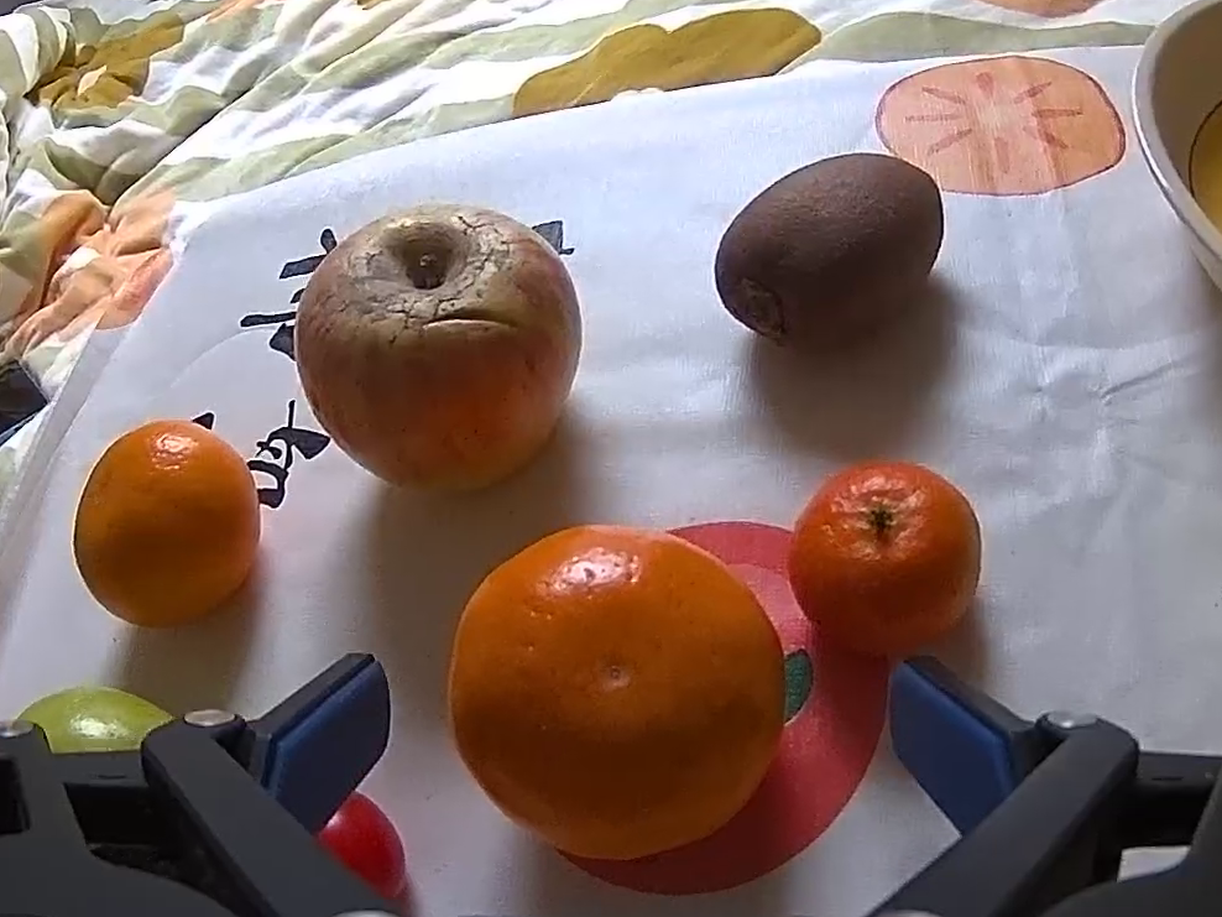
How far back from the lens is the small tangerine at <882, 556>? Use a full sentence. The camera is separated from the small tangerine at <882, 556> by 16.9 centimetres.
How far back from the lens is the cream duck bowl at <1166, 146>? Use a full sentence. The camera is separated from the cream duck bowl at <1166, 146> by 21.0 centimetres.
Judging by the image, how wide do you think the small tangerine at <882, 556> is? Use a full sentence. Edge to edge, the small tangerine at <882, 556> spans 3.9 centimetres.
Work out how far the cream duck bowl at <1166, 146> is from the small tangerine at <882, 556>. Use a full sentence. The 3D distance between the cream duck bowl at <1166, 146> and the small tangerine at <882, 556> comes to 14.7 centimetres.
